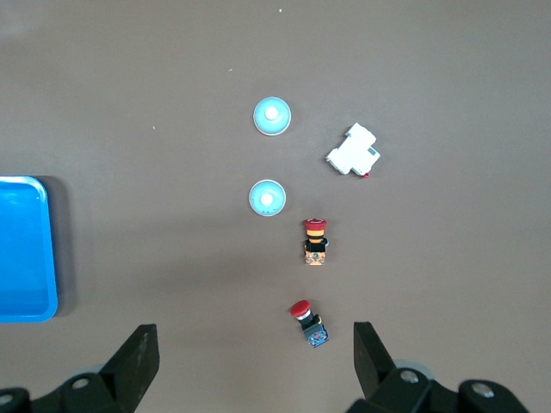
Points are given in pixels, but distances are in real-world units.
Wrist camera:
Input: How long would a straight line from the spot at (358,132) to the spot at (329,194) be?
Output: About 11.7 centimetres
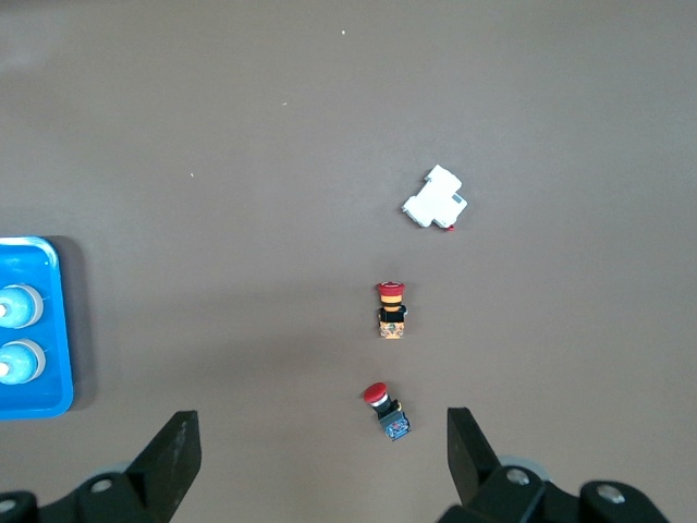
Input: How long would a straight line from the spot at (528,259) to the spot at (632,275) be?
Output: About 15.5 centimetres
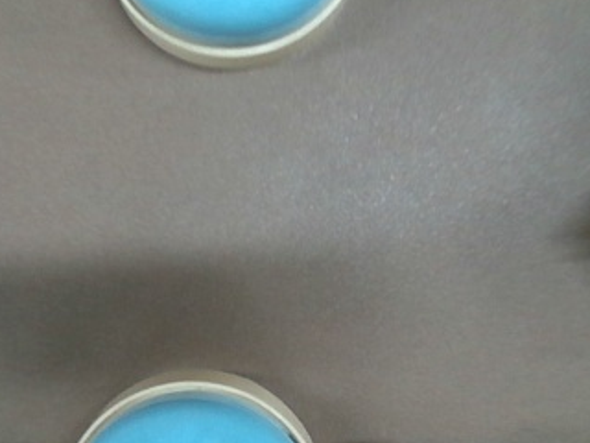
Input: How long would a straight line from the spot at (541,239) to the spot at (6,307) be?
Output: About 13.3 centimetres
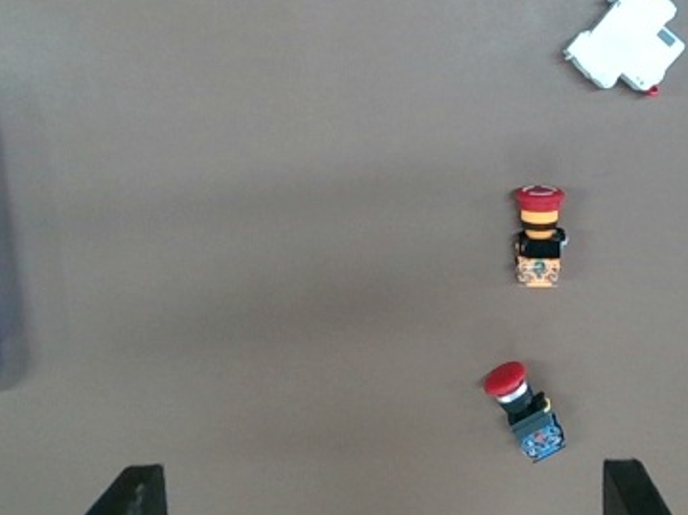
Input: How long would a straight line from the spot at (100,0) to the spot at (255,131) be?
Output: About 16.3 centimetres
